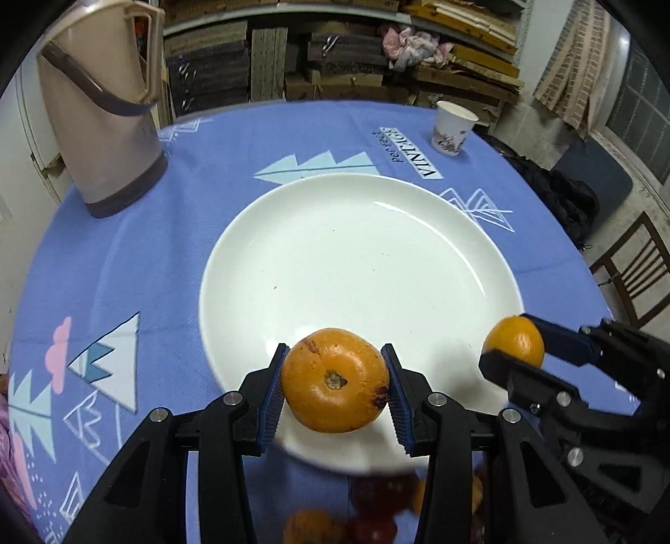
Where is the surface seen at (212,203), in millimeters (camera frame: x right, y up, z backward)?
(-143, 94, -262)

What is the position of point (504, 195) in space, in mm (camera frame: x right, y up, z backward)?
(269, 144, -330)

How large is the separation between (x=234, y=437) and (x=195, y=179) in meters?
0.33

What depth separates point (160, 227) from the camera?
240mm

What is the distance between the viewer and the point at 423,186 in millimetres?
310

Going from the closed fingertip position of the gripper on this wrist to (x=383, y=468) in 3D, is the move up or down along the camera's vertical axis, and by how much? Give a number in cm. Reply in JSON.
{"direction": "down", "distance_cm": 6.7}

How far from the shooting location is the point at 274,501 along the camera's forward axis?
12.3 cm

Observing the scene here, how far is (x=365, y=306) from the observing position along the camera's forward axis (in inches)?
7.96

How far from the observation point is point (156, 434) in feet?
0.17

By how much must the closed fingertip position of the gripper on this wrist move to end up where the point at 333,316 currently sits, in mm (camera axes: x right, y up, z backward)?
(-2, 11, -64)

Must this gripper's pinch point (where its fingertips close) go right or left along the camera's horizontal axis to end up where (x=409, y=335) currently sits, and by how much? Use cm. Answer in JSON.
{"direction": "right", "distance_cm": 5.7}

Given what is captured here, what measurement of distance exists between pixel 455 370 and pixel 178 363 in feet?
0.71

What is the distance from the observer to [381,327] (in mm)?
194

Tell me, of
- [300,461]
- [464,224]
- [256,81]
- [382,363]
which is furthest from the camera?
[256,81]

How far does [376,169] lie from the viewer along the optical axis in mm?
322

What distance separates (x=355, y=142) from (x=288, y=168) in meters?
0.13

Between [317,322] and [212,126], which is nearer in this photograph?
[317,322]

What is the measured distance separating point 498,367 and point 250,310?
16.7 cm

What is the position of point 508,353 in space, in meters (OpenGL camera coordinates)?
(0.087, -0.035, -0.105)

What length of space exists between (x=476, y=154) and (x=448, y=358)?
41.3cm

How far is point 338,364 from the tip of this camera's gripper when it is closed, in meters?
0.04

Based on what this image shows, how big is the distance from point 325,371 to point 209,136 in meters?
0.44

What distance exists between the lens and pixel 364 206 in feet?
0.83

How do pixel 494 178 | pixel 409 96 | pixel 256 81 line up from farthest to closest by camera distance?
1. pixel 409 96
2. pixel 256 81
3. pixel 494 178

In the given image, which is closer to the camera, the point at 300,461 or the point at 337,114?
the point at 300,461

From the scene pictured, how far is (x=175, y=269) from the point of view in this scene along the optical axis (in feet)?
0.70

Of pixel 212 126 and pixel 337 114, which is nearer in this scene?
pixel 212 126
